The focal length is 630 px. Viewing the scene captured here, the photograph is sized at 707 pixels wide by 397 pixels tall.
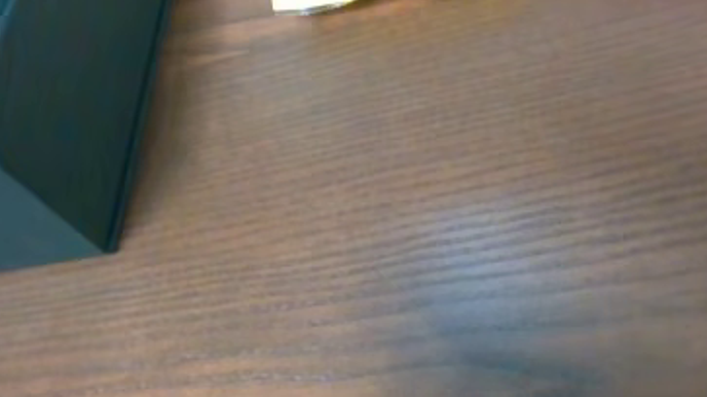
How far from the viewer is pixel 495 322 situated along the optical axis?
7.76 inches

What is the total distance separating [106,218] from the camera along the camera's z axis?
0.842 ft

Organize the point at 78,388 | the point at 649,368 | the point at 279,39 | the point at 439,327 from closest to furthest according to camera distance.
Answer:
the point at 649,368, the point at 439,327, the point at 78,388, the point at 279,39

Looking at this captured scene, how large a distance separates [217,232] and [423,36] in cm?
12.2

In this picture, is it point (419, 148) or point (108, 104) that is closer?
point (419, 148)

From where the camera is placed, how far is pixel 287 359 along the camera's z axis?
8.23 inches

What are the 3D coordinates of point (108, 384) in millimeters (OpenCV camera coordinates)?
(-87, 66, 222)

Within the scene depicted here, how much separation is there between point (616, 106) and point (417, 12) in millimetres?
101

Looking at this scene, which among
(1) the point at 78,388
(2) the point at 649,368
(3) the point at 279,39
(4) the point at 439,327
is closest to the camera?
(2) the point at 649,368

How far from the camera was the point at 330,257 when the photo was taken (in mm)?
227

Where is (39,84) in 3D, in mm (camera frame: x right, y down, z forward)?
(-112, -40, 230)

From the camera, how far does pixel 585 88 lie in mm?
239

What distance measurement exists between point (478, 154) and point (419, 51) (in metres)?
0.06

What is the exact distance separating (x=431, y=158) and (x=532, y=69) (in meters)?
0.06

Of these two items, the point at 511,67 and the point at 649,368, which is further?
the point at 511,67

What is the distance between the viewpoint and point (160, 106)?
298 millimetres

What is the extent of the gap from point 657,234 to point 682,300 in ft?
0.08

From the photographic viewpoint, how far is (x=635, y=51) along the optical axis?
0.796 ft

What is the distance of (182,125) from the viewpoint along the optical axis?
0.943 feet

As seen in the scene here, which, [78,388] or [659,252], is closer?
[659,252]

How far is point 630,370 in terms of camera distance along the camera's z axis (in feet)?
0.58

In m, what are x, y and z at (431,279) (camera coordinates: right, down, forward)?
(0.026, 0.027, 0.212)

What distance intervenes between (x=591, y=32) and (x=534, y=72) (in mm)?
29
